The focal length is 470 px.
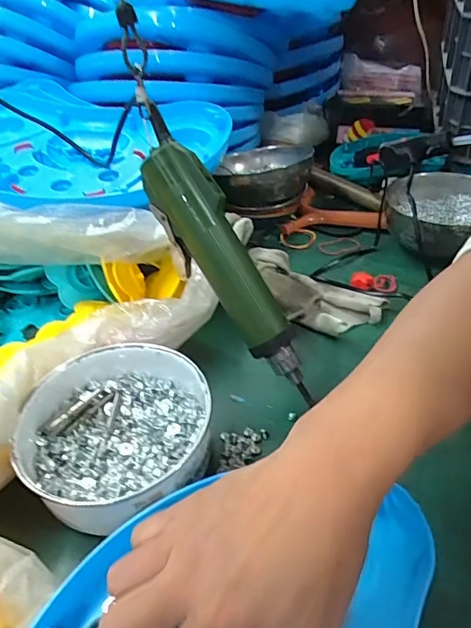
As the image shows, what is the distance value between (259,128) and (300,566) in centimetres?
60.6

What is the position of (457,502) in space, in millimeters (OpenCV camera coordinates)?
(159, 135, 338)

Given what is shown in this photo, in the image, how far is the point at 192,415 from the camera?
0.379 m

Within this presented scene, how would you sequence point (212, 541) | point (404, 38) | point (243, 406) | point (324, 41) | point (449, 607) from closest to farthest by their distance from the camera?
point (212, 541)
point (449, 607)
point (243, 406)
point (324, 41)
point (404, 38)

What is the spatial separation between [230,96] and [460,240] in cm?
34.2

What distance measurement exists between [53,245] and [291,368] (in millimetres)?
248

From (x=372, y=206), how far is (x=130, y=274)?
361 millimetres

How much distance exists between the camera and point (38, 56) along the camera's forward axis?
627 mm

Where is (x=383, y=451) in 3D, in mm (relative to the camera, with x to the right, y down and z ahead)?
(70, 65, 225)

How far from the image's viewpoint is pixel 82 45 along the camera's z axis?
0.656 metres

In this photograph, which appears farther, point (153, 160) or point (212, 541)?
point (153, 160)

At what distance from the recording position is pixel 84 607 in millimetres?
266

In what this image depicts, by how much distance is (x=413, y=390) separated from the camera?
0.779 feet

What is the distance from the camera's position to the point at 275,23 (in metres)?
0.592

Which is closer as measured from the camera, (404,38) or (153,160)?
(153,160)

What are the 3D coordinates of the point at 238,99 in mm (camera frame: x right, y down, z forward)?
(5, -286, 628)

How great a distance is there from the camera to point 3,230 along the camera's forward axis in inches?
16.81

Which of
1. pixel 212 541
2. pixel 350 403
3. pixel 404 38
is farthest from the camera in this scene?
pixel 404 38

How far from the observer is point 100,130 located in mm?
535

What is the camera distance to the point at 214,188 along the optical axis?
0.372m

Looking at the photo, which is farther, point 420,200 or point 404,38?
point 404,38

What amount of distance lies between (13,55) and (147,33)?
0.614 ft

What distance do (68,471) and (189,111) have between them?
0.414m
